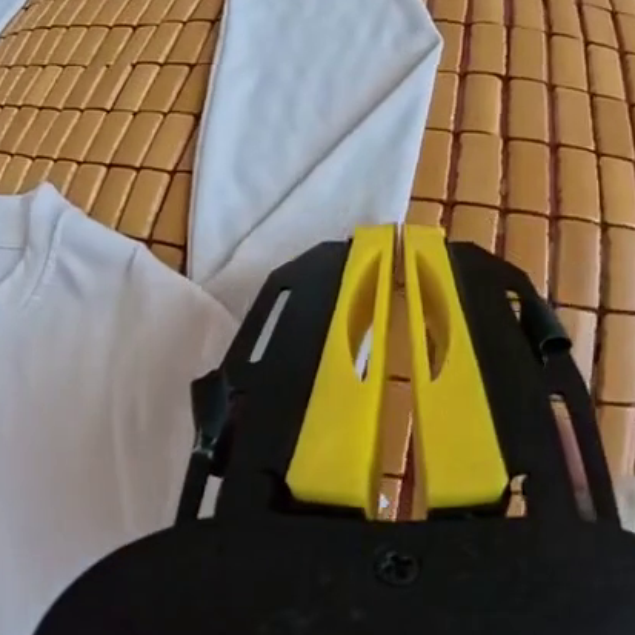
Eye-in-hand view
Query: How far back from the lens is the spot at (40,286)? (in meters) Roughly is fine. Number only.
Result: 0.21
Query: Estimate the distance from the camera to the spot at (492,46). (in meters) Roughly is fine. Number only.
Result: 0.19
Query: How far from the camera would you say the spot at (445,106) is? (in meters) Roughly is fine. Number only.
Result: 0.19
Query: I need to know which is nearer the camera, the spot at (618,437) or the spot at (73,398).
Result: spot at (618,437)
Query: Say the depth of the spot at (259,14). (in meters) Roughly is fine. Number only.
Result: 0.22
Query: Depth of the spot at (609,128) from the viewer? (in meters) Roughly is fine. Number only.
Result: 0.17
